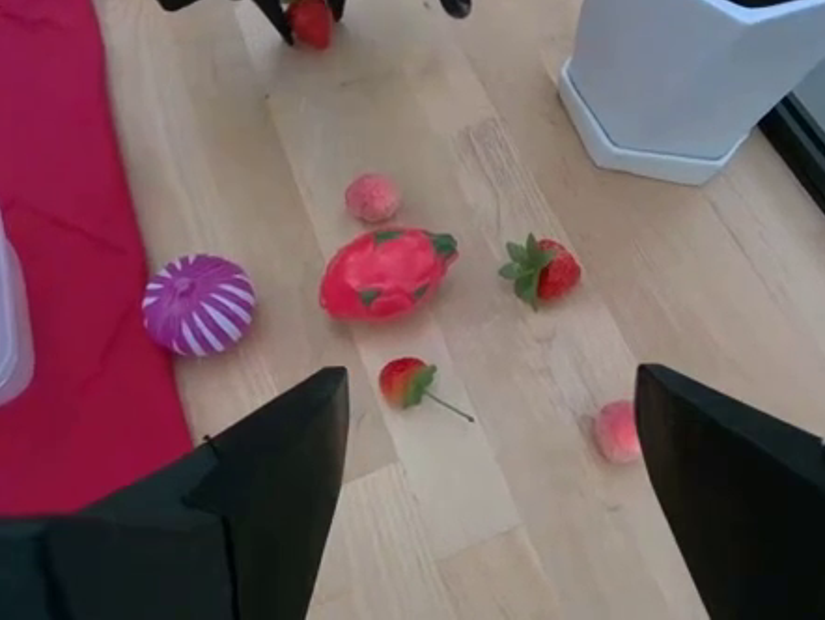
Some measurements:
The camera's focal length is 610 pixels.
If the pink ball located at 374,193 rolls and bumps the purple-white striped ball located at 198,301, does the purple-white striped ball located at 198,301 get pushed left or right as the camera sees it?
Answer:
left
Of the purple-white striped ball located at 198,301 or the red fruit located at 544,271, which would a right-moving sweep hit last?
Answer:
the red fruit
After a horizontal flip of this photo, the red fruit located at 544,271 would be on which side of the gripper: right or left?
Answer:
left
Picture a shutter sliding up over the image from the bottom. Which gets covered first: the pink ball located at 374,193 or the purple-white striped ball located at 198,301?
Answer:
the purple-white striped ball
